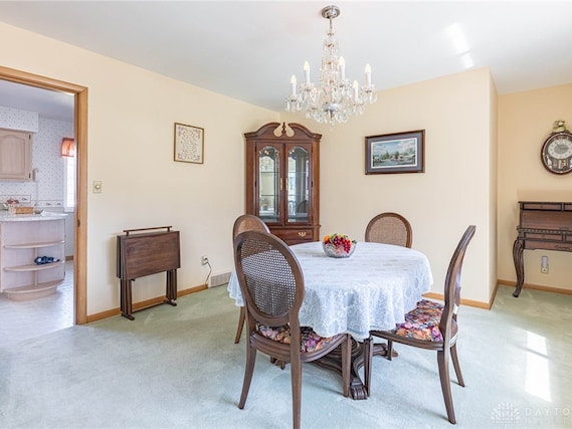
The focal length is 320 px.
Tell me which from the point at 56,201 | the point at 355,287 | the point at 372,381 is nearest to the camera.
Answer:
the point at 355,287

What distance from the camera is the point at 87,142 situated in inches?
109

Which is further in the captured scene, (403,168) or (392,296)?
(403,168)

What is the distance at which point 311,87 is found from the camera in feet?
6.80

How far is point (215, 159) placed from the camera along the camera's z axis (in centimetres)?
389

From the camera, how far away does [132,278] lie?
2868mm

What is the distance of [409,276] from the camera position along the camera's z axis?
69.5 inches

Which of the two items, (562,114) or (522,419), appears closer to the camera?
(522,419)

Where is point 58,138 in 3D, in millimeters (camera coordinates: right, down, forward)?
(-3809, -1279, 5307)

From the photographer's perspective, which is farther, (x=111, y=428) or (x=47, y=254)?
(x=47, y=254)

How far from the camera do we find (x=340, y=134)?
4.11m

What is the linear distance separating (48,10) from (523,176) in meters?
4.86

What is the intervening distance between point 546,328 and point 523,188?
1.86 metres

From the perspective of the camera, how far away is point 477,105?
3.19 m

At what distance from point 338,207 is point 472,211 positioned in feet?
4.94

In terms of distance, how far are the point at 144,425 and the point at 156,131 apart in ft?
8.60

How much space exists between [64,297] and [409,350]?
11.9ft

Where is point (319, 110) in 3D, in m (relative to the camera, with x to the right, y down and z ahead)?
(0.23, -0.73, 2.25)

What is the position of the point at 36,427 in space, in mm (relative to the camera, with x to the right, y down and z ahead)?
(-1191, 1017, 1511)

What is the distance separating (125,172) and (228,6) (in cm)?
178

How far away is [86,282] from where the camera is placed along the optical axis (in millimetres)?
2816

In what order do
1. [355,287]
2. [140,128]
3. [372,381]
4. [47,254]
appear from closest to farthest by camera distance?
[355,287], [372,381], [140,128], [47,254]

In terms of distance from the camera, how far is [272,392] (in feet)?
5.99
